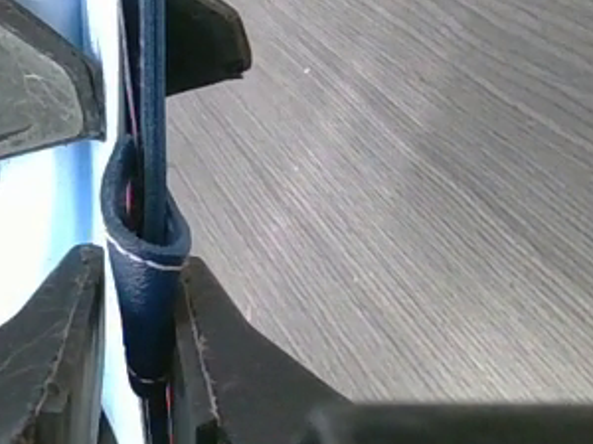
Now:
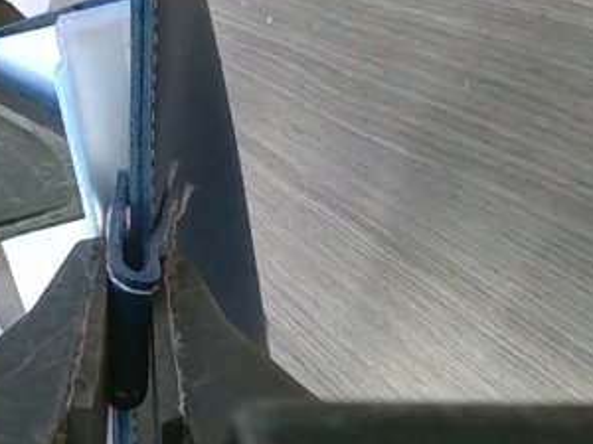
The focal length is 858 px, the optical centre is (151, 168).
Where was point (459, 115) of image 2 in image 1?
out of view
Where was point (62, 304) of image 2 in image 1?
on the gripper
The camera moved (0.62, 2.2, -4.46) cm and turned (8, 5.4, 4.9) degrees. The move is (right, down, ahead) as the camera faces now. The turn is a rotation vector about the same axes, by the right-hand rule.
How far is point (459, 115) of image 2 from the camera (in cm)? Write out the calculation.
Same point in image 1: out of view, so can't triangulate
Estimated depth ≈ 30.1 cm
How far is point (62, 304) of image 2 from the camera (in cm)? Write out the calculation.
Same point in image 1: it moves with the camera, so can't triangulate
Estimated depth ≈ 11.2 cm
